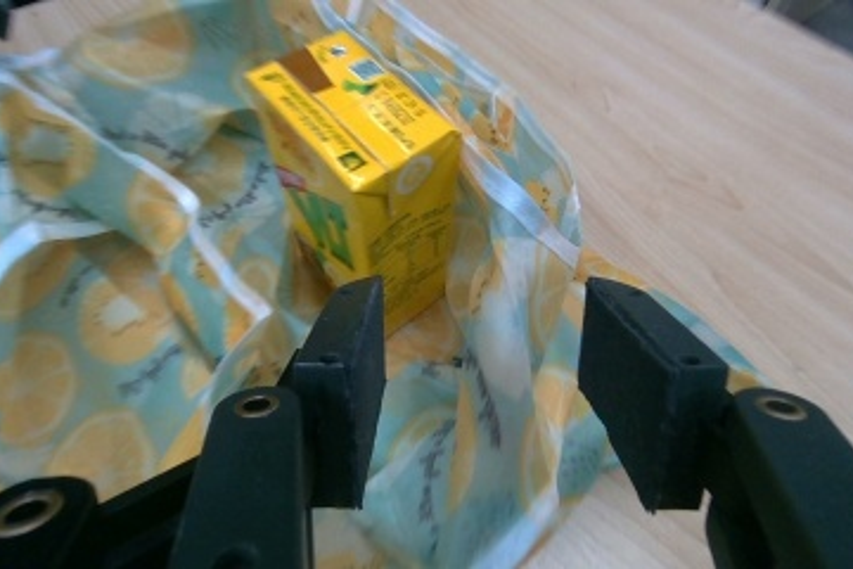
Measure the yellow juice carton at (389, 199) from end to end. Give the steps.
Real span ≈ 10.8 cm
Edges: (292, 53), (444, 282)
Apparent span = √((444 - 292)² + (282 - 53)²) = 275 px
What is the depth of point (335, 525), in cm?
18.6
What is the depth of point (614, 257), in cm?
26.4
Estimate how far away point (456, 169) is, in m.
0.17
